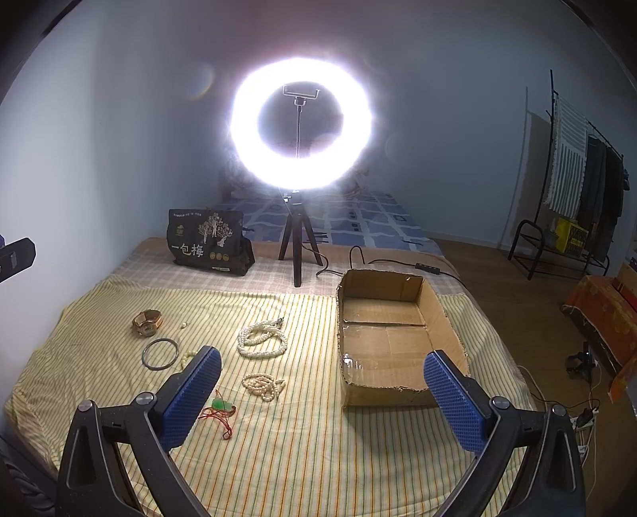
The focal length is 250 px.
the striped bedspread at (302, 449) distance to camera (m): 0.23
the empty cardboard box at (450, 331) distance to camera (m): 0.33
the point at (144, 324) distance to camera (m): 0.35
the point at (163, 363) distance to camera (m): 0.31
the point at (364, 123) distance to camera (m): 0.40
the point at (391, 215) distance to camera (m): 1.14
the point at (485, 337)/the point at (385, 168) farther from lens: point at (385, 168)
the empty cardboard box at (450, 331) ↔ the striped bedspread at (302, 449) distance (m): 0.27
